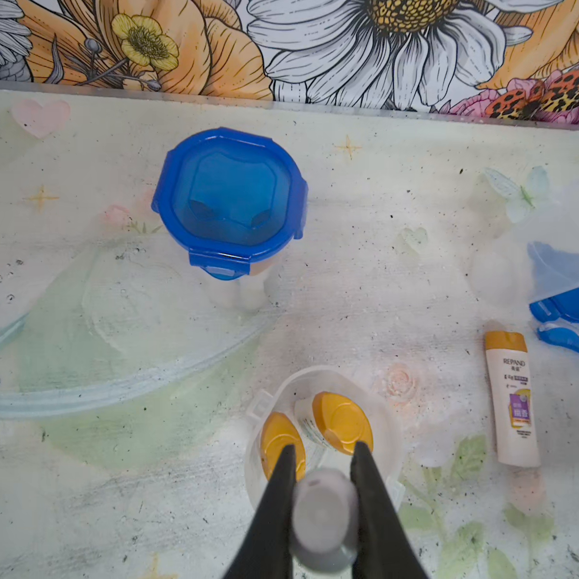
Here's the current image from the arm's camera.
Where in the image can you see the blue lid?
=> (230,200)
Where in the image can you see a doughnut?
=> There isn't a doughnut in this view.
